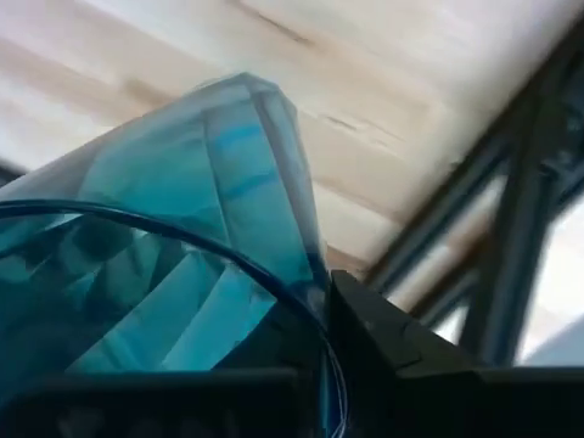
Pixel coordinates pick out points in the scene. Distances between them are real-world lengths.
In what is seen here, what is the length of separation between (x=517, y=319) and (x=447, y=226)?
0.373 ft

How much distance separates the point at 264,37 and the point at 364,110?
2.92 inches

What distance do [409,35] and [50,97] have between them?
9.24 inches

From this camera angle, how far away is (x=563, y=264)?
11.70 inches

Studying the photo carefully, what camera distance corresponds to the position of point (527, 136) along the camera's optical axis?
0.667ft

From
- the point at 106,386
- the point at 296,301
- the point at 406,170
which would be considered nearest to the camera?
the point at 106,386

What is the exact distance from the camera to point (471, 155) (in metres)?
0.255

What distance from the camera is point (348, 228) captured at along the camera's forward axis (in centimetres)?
30.1

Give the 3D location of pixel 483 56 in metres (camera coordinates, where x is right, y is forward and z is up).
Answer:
(0.109, 0.222, 0.092)

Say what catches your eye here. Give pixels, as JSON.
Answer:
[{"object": "translucent teal plastic cup", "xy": [139, 292]}]

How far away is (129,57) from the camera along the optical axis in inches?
9.64

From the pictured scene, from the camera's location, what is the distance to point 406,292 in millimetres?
322

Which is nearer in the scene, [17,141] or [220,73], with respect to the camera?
[220,73]

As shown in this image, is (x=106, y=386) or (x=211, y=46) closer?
(x=106, y=386)

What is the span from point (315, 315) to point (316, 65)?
193 mm

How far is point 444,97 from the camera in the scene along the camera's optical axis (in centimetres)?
23.8

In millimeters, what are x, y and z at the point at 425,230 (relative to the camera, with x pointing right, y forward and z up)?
(97, 287, -8)

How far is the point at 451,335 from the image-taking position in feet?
1.082
